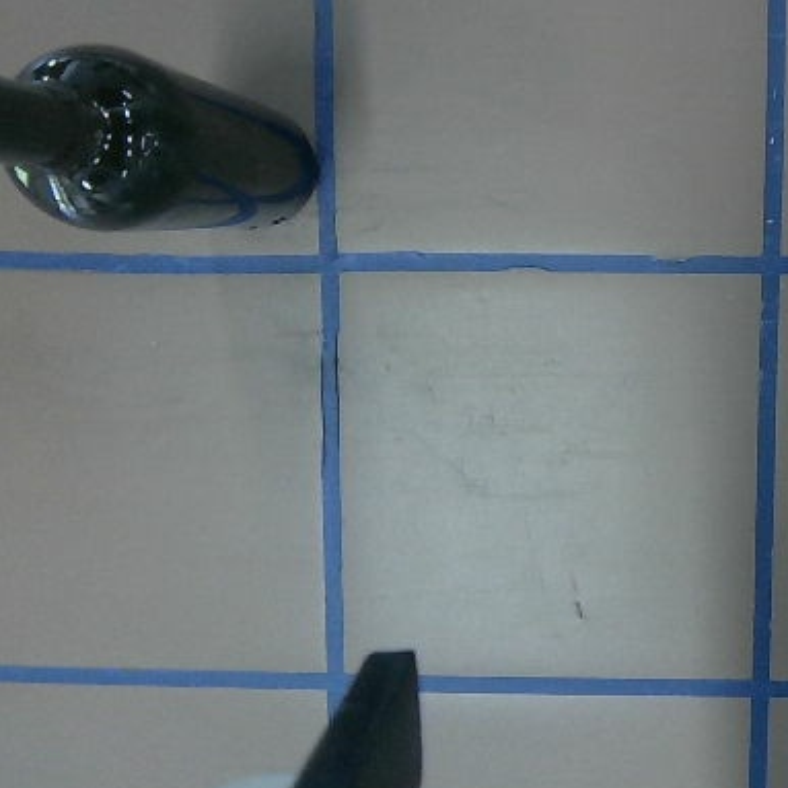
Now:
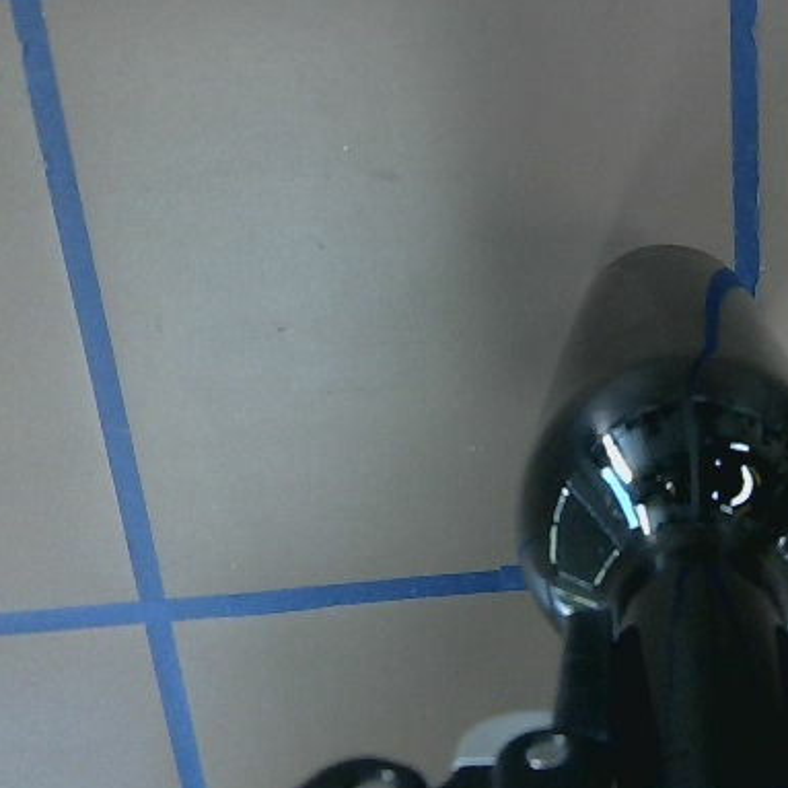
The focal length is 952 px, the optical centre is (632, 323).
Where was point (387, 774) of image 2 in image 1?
on the gripper
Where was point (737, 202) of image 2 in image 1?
out of view
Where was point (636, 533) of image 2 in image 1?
out of view
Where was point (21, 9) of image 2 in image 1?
[768, 283]
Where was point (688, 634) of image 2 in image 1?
moved
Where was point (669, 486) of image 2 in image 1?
out of view
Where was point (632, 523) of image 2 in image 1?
out of view
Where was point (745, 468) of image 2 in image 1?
out of view
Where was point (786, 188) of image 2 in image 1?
out of view
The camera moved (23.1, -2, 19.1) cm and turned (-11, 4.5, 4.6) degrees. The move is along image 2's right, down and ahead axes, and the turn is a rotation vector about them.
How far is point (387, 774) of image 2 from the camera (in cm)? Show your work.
Same point in image 1: it moves with the camera, so can't triangulate
Depth by eye ≈ 10.7 cm
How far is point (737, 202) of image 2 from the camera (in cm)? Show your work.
Same point in image 1: out of view, so can't triangulate
Depth by eye ≈ 35.2 cm
